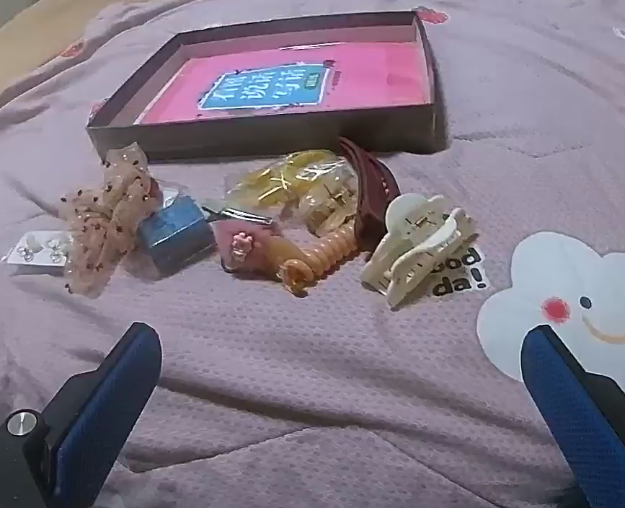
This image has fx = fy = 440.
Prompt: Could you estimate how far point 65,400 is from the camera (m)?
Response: 0.080 m

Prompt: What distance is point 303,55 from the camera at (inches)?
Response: 18.4 in

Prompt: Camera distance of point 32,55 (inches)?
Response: 29.8 in

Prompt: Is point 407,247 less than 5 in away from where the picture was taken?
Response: No

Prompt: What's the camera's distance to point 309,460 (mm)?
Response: 208 mm

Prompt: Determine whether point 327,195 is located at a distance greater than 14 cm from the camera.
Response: Yes

